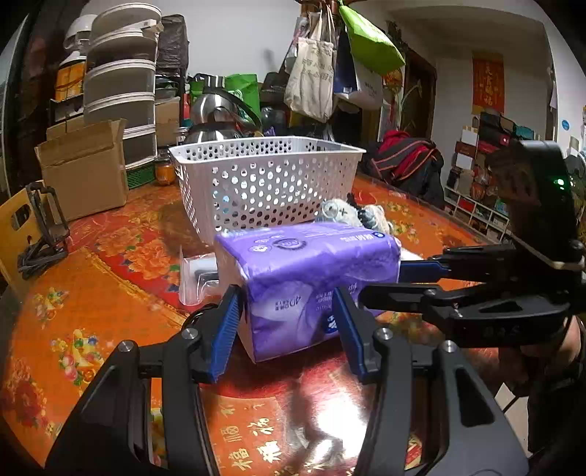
The z-distance from the camera to the spot at pixel (332, 131) is 1.02 m.
The picture puts the spot at pixel (99, 233) at a depth of 0.31 m.
Looking through the camera, the spot at pixel (276, 200) is about 0.30 m away.
